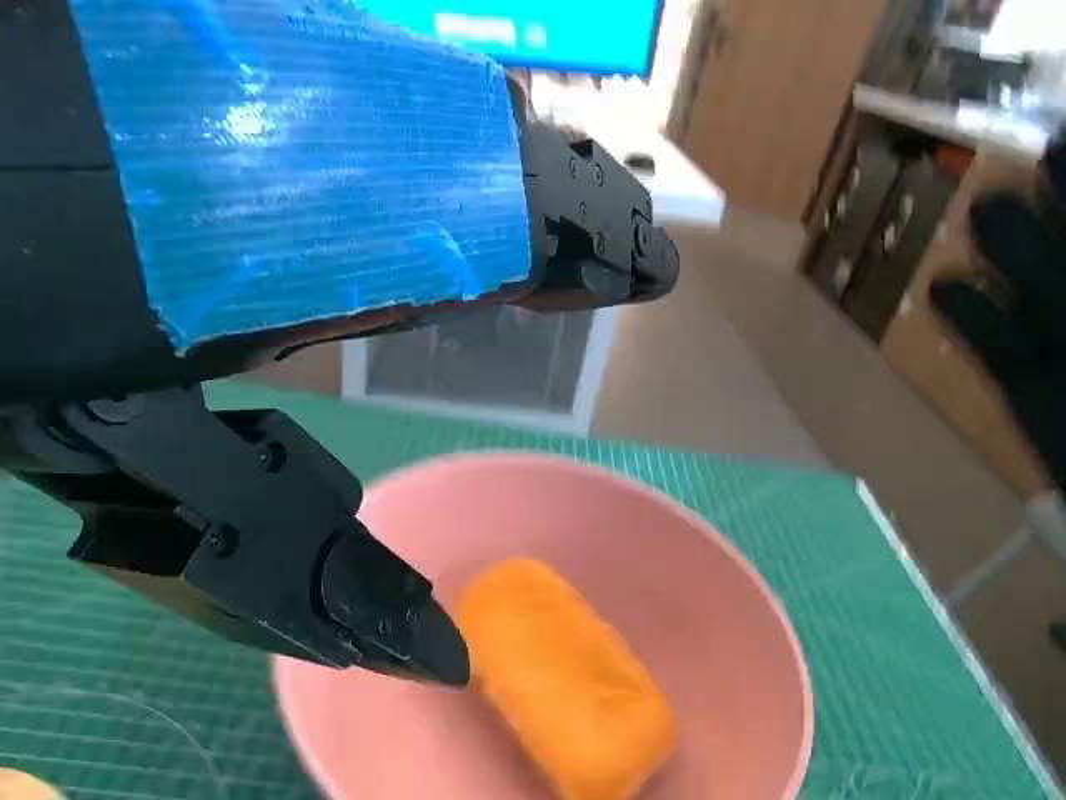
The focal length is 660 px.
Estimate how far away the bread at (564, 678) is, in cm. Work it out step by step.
Real size ≈ 5.9 cm
Edges: (508, 723), (619, 635)
Size in the image = √((619 − 508)² + (723 − 635)²) = 142 px
Distance from the camera = focal length × real size / size in the image = 660 × 5.9 / 142 = 27.4 cm
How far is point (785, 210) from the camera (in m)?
3.098
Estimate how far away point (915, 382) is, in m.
2.086
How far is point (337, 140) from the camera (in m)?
0.063
